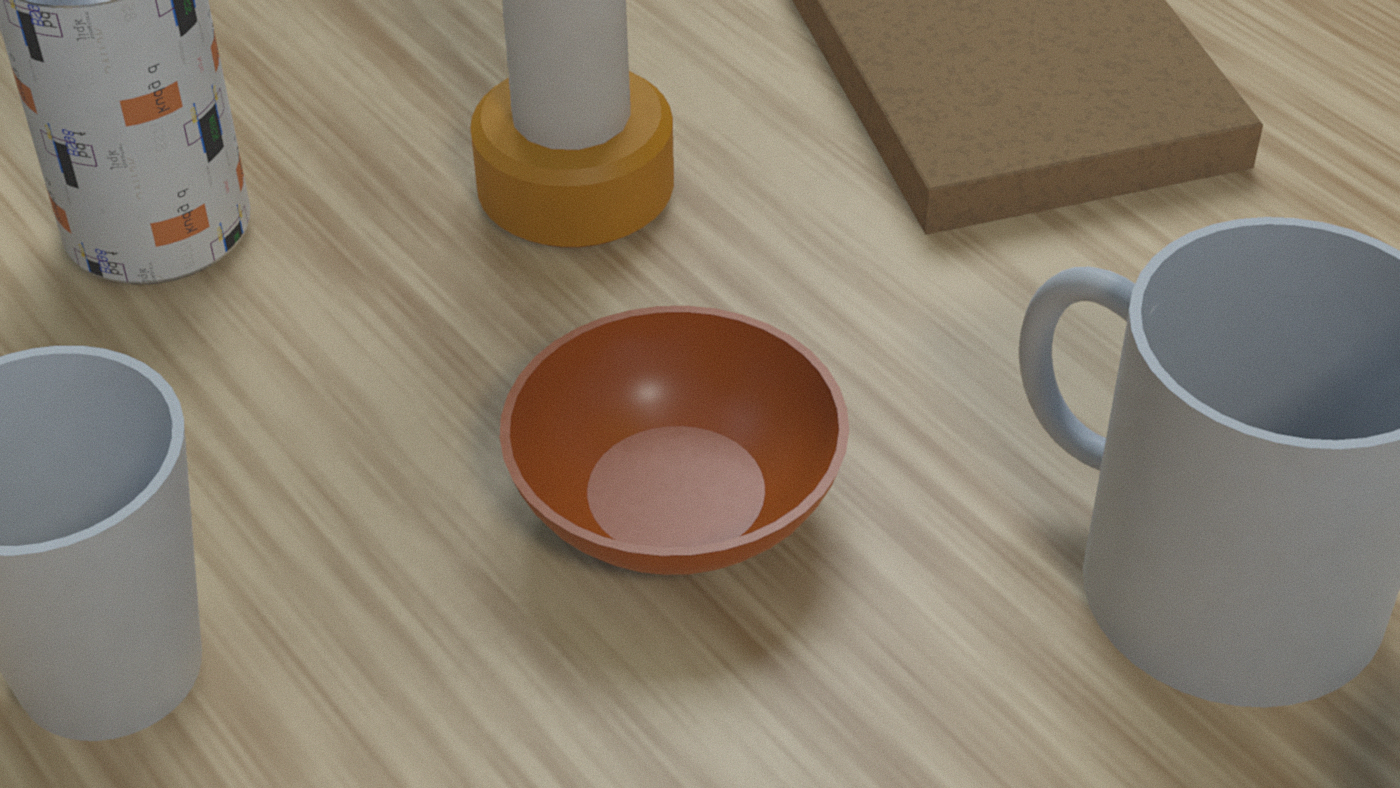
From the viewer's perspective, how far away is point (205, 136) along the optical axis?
0.709m

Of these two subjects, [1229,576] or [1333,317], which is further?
[1333,317]

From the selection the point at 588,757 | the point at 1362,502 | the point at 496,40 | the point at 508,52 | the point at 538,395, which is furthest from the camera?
the point at 496,40

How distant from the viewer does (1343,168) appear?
2.550 feet

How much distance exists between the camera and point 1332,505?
54.6 centimetres

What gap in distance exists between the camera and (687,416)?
0.682 m

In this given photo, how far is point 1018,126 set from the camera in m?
0.762

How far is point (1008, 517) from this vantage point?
0.658 metres

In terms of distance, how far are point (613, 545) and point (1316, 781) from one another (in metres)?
0.206

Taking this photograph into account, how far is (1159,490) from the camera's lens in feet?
1.868

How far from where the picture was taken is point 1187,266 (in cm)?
59.4

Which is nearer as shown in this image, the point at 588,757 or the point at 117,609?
the point at 117,609

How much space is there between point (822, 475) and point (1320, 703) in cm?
15.7

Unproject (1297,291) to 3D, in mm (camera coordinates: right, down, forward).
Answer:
(170, -29, 608)

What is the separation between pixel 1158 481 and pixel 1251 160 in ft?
0.803

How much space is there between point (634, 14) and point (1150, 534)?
36.1cm

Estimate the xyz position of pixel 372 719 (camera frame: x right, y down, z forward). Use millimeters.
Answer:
(-93, 92, 606)
